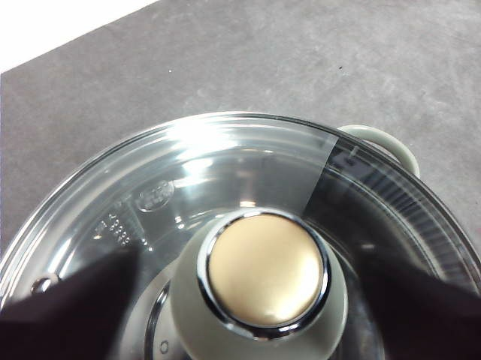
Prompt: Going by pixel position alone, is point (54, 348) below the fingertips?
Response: Yes

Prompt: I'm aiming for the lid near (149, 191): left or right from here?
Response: Left

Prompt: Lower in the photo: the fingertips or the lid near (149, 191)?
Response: The fingertips

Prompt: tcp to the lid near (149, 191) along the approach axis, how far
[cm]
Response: 7.5 cm

